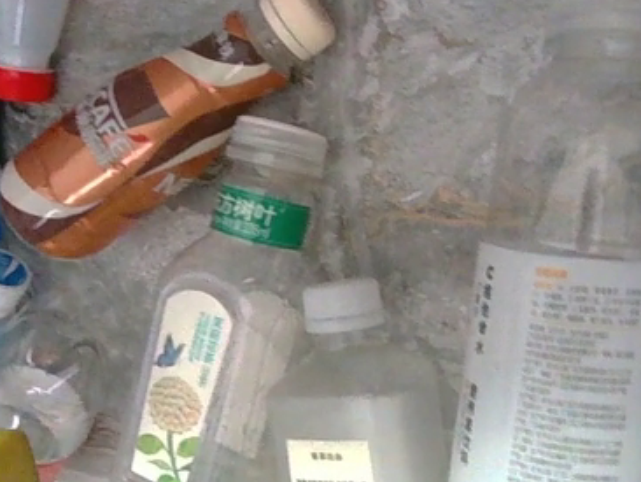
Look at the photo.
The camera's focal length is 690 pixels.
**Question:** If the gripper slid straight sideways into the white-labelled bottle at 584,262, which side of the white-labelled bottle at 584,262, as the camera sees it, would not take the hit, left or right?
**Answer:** right

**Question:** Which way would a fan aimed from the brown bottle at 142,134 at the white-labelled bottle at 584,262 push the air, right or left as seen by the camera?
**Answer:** right

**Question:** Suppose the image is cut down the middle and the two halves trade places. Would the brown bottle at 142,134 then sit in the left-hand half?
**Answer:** no

